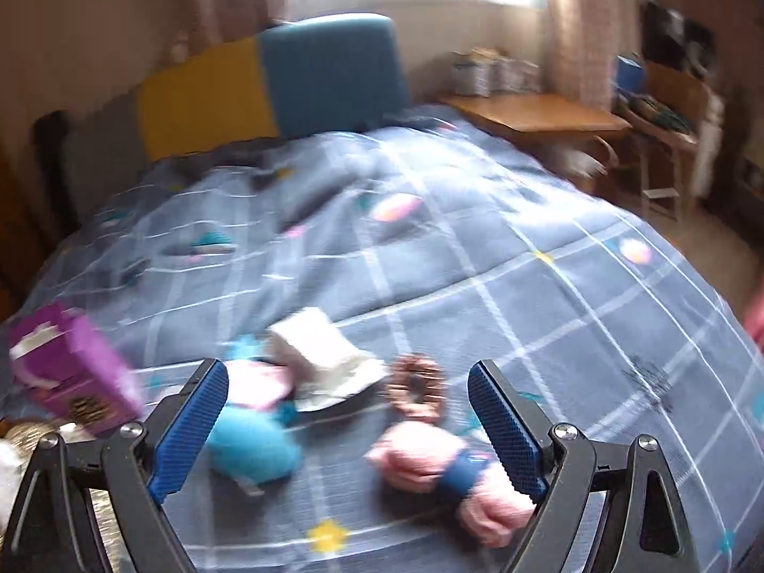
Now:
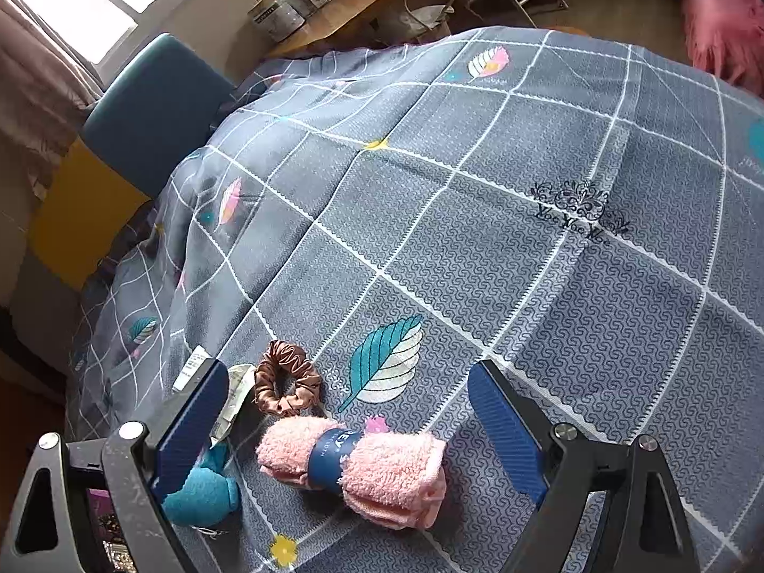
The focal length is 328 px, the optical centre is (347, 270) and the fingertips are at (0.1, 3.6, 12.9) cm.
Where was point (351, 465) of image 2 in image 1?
[485, 480]
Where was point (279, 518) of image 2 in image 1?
[341, 504]
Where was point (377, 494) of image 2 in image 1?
[501, 506]
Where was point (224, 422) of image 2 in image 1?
[329, 393]
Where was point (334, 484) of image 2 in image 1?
[462, 490]
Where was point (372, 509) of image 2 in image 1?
[483, 519]
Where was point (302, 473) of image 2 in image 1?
[433, 474]
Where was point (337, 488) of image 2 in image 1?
[461, 494]
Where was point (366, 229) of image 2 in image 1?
[518, 313]
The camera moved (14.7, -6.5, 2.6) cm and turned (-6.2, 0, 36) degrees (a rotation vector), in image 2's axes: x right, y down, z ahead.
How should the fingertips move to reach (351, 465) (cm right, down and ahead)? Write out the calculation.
Match in image 1: (485, 480)
Lens distortion: too large to triangulate
Depth ≈ 15.3 cm
Right of the camera ≈ 0.2 cm
Down from the camera ≈ 10.4 cm
Offset = (right, down, depth) − fingertips = (0.2, 10.4, 15.3) − (0.1, 3.6, 12.9) = (0.1, 6.8, 2.4) cm
If I closed now, would that point be between the fingertips? no
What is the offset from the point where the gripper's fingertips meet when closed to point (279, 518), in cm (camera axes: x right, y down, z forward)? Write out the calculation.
Match in image 1: (341, 504)
Lens distortion: too large to triangulate
Depth ≈ 19.7 cm
Right of the camera ≈ -5.3 cm
Down from the camera ≈ 19.3 cm
Offset = (right, down, depth) − fingertips = (-5.3, 19.3, 19.7) − (0.1, 3.6, 12.9) = (-5.4, 15.7, 6.8) cm
If I closed now, would that point be between the fingertips? no
